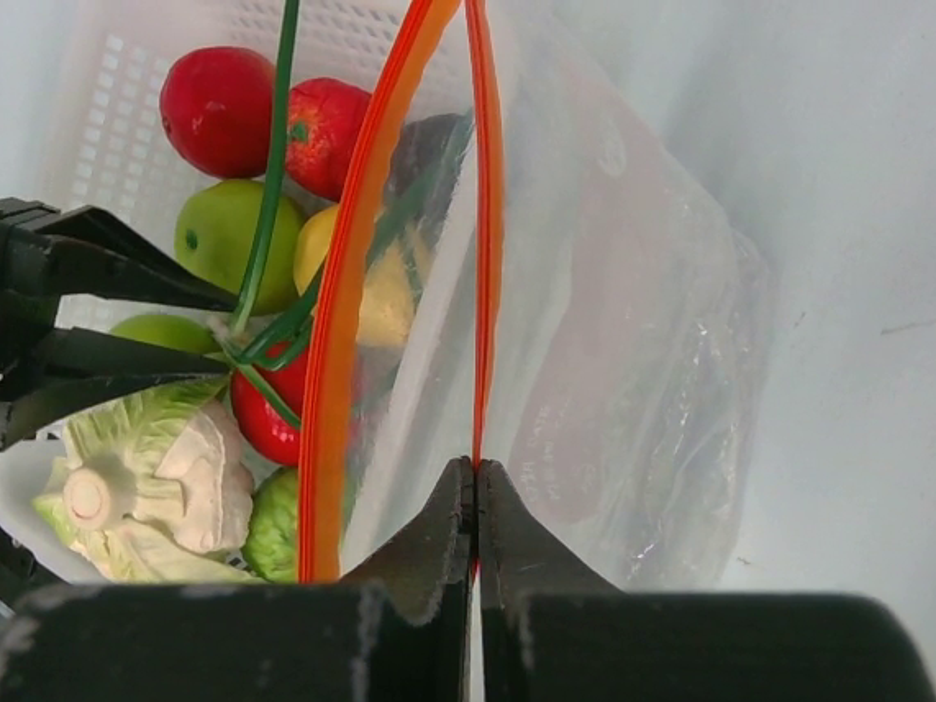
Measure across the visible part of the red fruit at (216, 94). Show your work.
Real size ~ 6.9 cm
Edges: (211, 174), (220, 46)
Apparent size = sqrt((220 - 211)**2 + (174 - 46)**2) = 128 px
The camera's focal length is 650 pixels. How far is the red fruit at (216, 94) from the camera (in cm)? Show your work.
Depth = focal length * real size / apparent size = 650 * 6.9 / 128 = 35.0 cm
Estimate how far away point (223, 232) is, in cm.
35.7
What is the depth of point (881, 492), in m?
0.31
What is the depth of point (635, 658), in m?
0.03
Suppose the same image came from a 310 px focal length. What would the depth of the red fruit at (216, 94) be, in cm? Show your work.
Depth = focal length * real size / apparent size = 310 * 6.9 / 128 = 16.7 cm
